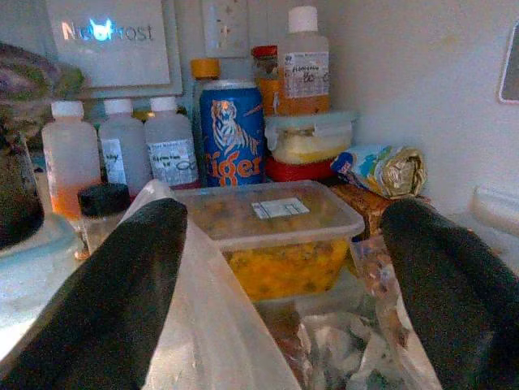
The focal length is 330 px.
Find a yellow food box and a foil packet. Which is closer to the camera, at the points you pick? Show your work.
Yellow food box: pixel (281, 235), depth: about 23.3 cm
Foil packet: pixel (390, 171), depth: about 27.1 cm
Comparison: 23.3 < 27.1
Closer: yellow food box
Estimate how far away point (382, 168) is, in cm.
27.4
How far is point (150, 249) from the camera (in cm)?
7.0
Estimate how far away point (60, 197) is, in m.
0.279
